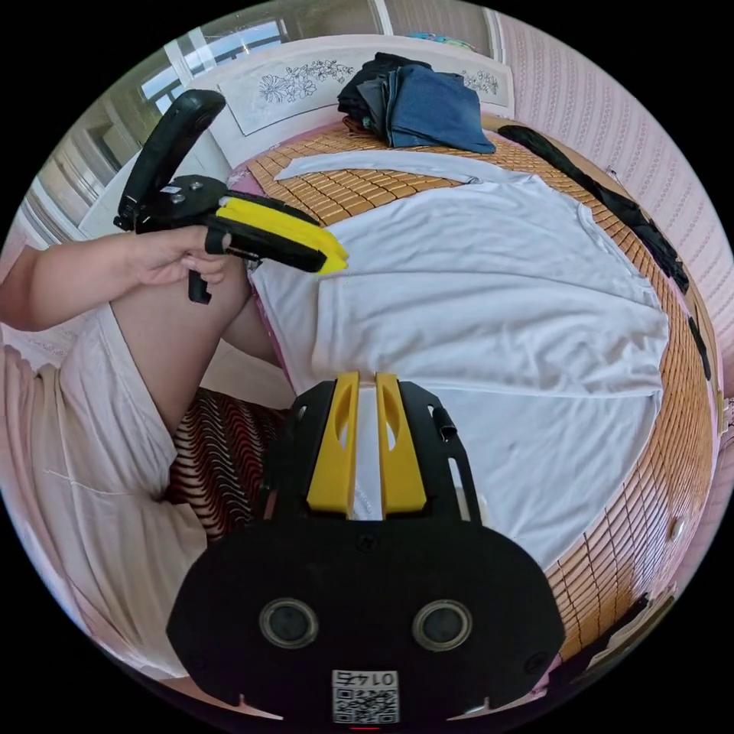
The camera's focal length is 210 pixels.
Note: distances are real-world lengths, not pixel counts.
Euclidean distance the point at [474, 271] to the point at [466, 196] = 7 in
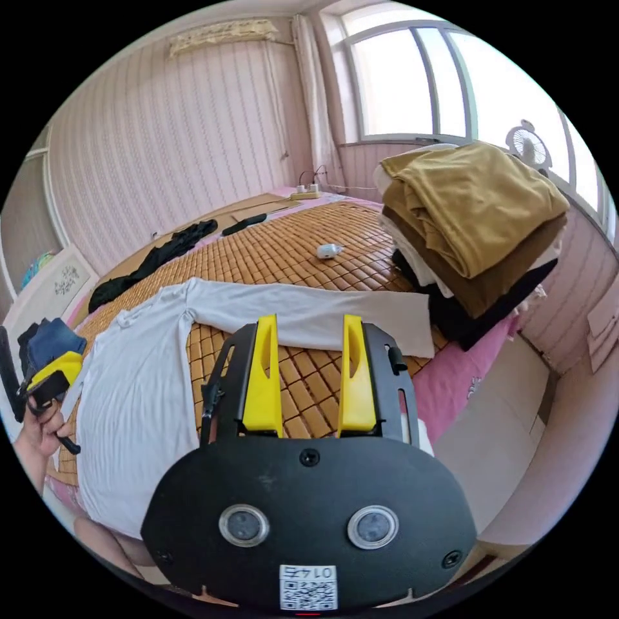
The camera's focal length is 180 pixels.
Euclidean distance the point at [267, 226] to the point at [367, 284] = 23 in
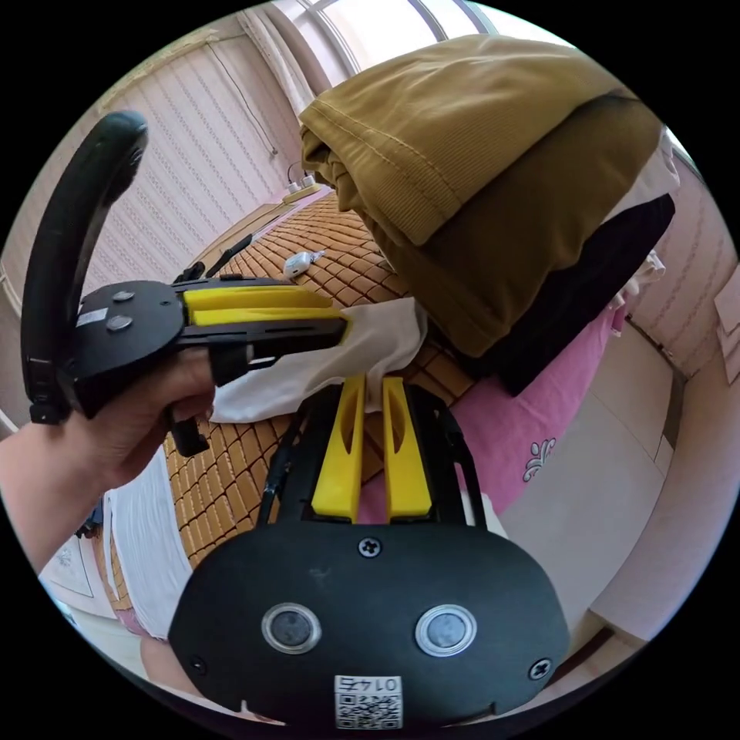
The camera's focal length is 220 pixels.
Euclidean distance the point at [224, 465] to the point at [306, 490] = 9 in
